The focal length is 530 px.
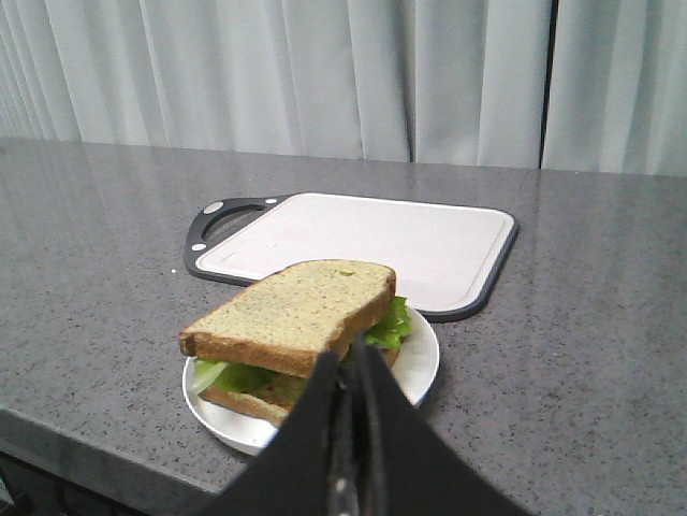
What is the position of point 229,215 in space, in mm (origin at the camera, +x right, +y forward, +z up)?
(-145, 687, 39)

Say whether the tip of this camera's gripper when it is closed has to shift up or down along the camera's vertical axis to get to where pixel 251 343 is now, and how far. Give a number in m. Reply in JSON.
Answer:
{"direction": "down", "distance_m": 0.028}

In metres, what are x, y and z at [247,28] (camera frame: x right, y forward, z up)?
(-0.155, 0.887, 0.361)

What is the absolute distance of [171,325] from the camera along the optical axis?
474 millimetres

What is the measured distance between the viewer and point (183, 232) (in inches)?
26.19

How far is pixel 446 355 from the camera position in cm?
40.1

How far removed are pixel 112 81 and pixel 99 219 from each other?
465 millimetres

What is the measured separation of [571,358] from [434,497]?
1.188ft

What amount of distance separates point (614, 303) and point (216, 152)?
773 mm

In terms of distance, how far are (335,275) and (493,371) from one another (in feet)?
0.441

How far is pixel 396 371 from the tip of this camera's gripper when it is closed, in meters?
0.271

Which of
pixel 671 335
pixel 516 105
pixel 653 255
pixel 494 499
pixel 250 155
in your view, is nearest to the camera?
pixel 494 499

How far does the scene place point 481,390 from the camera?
36.4 cm

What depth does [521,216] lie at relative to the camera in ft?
2.043

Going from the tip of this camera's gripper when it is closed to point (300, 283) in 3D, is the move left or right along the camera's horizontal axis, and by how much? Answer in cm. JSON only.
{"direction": "left", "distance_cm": 3.3}

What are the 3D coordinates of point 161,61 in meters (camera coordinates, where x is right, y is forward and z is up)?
(-0.330, 0.983, 0.339)

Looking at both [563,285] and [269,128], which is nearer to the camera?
[563,285]

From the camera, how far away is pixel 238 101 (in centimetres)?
95.9

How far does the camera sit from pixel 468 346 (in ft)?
1.338

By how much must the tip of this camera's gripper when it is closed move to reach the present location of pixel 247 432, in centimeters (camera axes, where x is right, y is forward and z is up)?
(-6.3, 22.5, -8.8)

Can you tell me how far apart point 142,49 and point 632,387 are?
96.9 centimetres

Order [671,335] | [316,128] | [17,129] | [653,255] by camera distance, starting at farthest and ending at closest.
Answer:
[17,129]
[316,128]
[653,255]
[671,335]

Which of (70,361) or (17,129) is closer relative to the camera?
(70,361)

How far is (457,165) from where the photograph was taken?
2.690ft

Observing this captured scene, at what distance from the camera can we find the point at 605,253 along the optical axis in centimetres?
52.5

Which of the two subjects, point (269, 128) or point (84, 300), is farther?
point (269, 128)

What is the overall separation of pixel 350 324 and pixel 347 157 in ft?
1.987
